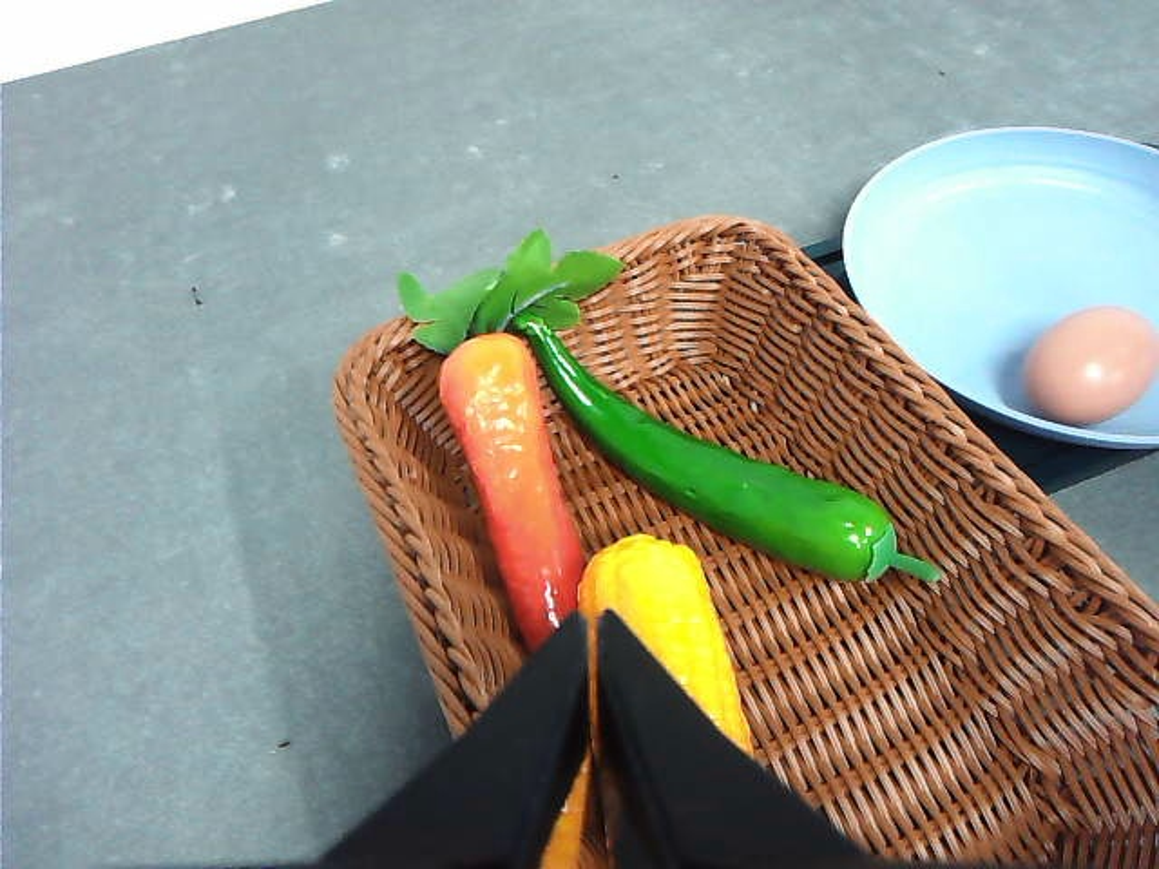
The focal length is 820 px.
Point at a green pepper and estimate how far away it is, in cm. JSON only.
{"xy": [823, 525], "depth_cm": 28.5}
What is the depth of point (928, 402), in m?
0.293
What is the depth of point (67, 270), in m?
0.456
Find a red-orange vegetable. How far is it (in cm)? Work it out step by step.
Pixel: (489, 388)
Endpoints: (481, 500), (556, 475)
Size in the image = sqrt((556 - 481)**2 + (500 - 475)**2) = 79 px
Actual size ~ 2.9 cm
Depth = focal length * actual size / size in the image = 820 * 2.9 / 79 = 30.1 cm
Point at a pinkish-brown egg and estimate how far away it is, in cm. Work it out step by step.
Pixel: (1092, 362)
Endpoints: (1061, 321), (1125, 407)
Size in the image = sqrt((1125 - 1061)**2 + (407 - 321)**2) = 107 px
Actual size ~ 4.3 cm
Depth = focal length * actual size / size in the image = 820 * 4.3 / 107 = 33.0 cm
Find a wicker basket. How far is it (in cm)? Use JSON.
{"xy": [964, 719], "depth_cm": 27.9}
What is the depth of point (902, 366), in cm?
30.4
